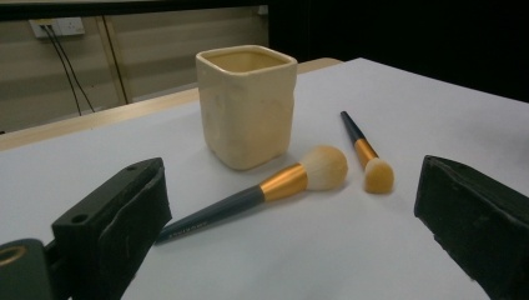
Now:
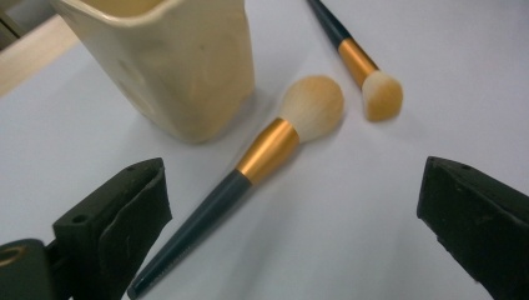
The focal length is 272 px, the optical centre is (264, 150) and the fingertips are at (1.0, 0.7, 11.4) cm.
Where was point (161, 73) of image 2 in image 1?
[235, 105]
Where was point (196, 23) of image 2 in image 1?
[264, 86]
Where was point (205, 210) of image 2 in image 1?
[226, 202]
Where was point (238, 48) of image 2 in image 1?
[283, 114]
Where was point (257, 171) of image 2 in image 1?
[272, 191]
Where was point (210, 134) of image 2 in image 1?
[246, 166]
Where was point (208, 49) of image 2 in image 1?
[265, 103]
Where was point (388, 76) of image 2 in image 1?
[384, 161]
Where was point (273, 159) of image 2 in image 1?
[285, 187]
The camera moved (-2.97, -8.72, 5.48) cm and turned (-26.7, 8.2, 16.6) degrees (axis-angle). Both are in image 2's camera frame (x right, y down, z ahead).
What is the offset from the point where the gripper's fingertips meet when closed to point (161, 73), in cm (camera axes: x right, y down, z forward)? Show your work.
In image 1: (235, 105)
Lens distortion: small
Corrected for the turn = (235, 105) rotated by (26.7, -8.2, -16.6) degrees = (148, -30)
Parallax in y = -30 − 73 = -103 px
Pixels from centre = -30 − 150 = -180 px
Depth = (focal length × move down − pixels from centre × move ahead) / parallax = (272 × (-8.72) − (-180) × 5.48) / (-103) = (-2371.84 − (-986.4)) / (-103) = -1385.44 / (-103) = 13.5 cm
Right of the camera = (x − centre x) × depth / focal length = (161 − 264) × 13.5 / 272 = -5.1 cm
Down from the camera = (y − centre y) × depth / focal length = (73 − 150) × 13.5 / 272 = -3.8 cm
Offset = (right, down, depth) − fingertips = (-5.1, -3.8, 13.5) − (1.0, 0.7, 11.4) = (-6.1, -4.5, 2.1) cm
Would the fingertips close on that exact spot? no
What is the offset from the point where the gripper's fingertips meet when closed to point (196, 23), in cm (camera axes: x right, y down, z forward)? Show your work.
In image 1: (264, 86)
Lens distortion: small
Corrected for the turn = (264, 86) rotated by (26.7, -8.2, -16.6) degrees = (173, -68)
Parallax in y = -68 − 23 = -91 px
Pixels from centre = -68 − 150 = -218 px
Depth = (focal length × move down − pixels from centre × move ahead) / parallax = (272 × (-8.72) − (-218) × 5.48) / (-91) = (-2371.84 − (-1194.64)) / (-91) = -1177.2 / (-91) = 12.9 cm
Right of the camera = (x − centre x) × depth / focal length = (196 − 264) × 12.9 / 272 = -3.2 cm
Down from the camera = (y − centre y) × depth / focal length = (23 − 150) × 12.9 / 272 = -6.0 cm
Offset = (right, down, depth) − fingertips = (-3.2, -6.0, 12.9) − (1.0, 0.7, 11.4) = (-4.2, -6.7, 1.5) cm
Would the fingertips close on that exact spot? no
